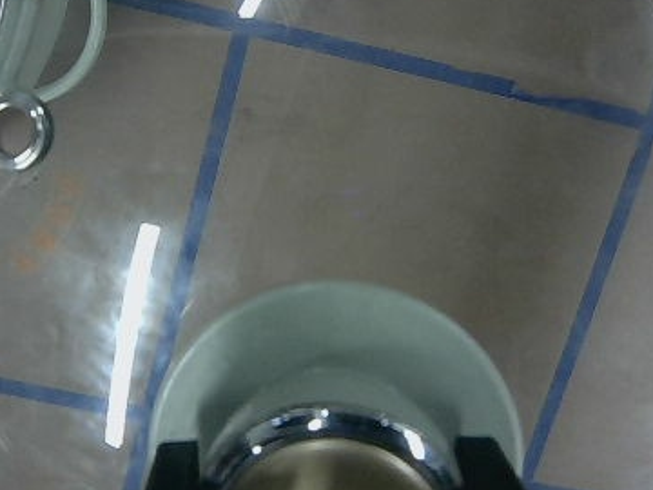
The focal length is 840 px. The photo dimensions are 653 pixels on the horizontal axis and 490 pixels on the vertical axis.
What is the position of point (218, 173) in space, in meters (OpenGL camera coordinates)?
(-0.051, 0.034, -0.392)

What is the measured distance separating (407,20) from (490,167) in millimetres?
94

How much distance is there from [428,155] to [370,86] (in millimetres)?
52

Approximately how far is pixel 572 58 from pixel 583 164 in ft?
0.260

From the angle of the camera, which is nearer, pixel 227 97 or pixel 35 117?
pixel 35 117

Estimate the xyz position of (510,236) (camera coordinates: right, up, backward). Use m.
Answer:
(0.102, 0.005, -0.476)

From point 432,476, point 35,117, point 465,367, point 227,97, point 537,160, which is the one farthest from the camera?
point 537,160

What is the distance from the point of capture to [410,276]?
1.456 ft

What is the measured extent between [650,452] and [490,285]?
5.31 inches

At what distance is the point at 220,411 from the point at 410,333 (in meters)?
0.037

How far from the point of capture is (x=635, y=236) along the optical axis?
0.482m

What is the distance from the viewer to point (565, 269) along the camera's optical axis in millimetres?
487

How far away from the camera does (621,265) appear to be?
488 mm

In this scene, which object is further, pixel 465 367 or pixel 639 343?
pixel 639 343

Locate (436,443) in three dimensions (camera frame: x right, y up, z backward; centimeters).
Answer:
(1.7, -3.1, -13.8)

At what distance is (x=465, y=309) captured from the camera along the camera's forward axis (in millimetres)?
483

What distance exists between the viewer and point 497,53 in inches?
16.36

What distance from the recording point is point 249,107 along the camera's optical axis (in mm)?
404

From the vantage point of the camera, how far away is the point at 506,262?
18.91 inches

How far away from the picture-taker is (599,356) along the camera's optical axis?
1.647 ft

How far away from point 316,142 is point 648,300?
215 millimetres

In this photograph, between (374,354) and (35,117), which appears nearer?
(374,354)

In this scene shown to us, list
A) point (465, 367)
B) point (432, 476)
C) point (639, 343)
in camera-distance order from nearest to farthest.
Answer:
point (432, 476) → point (465, 367) → point (639, 343)
